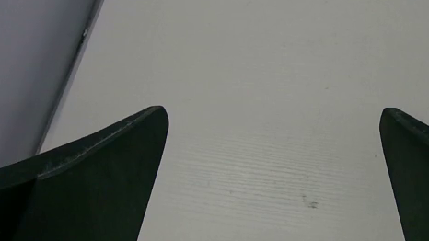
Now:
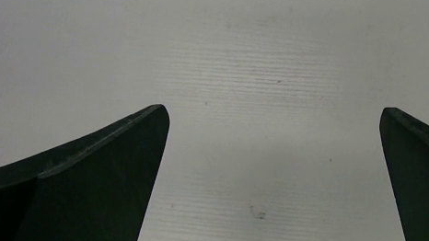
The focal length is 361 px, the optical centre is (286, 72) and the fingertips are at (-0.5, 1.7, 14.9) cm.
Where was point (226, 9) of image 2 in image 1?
[281, 33]
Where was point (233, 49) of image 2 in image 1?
[287, 62]
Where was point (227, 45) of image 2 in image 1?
[283, 59]
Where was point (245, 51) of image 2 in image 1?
[297, 64]
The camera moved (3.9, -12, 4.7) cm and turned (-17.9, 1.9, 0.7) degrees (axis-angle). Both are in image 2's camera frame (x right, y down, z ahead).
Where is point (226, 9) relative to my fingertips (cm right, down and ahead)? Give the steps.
In image 1: (281, 33)
Lens distortion: small
With the camera's turn undone = (281, 33) rotated by (17.9, -1.9, -0.7) degrees = (267, -89)
Parallax in y = -89 − 9 = -98 px
Pixels from centre = -89 − 72 = -161 px
Depth = (focal length × move down − pixels from centre × move ahead) / parallax = (361 × (-12) − (-161) × 4.7) / (-98) = (-4332 − (-756.7)) / (-98) = -3575.3 / (-98) = 36.5 cm
Right of the camera = (x − centre x) × depth / focal length = (226 − 286) × 36.5 / 361 = -6.1 cm
Down from the camera = (y − centre y) × depth / focal length = (9 − 72) × 36.5 / 361 = -6.4 cm
From the fingertips = (right, down, depth) − fingertips = (-6.1, -6.4, 36.5) − (-0.5, 1.7, 14.9) = (-5.6, -8.1, 21.6) cm
Between the fingers? no
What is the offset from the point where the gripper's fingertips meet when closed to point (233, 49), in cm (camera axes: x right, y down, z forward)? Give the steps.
In image 1: (287, 62)
Lens distortion: small
With the camera's turn undone = (287, 62) rotated by (17.9, -1.9, -0.7) degrees = (274, -56)
Parallax in y = -56 − 49 = -105 px
Pixels from centre = -56 − 72 = -128 px
Depth = (focal length × move down − pixels from centre × move ahead) / parallax = (361 × (-12) − (-128) × 4.7) / (-105) = (-4332 − (-601.6)) / (-105) = -3730.4 / (-105) = 35.5 cm
Right of the camera = (x − centre x) × depth / focal length = (233 − 286) × 35.5 / 361 = -5.2 cm
Down from the camera = (y − centre y) × depth / focal length = (49 − 72) × 35.5 / 361 = -2.3 cm
From the fingertips = (right, down, depth) − fingertips = (-5.2, -2.3, 35.5) − (-0.5, 1.7, 14.9) = (-4.7, -4.0, 20.6) cm
Between the fingers? no
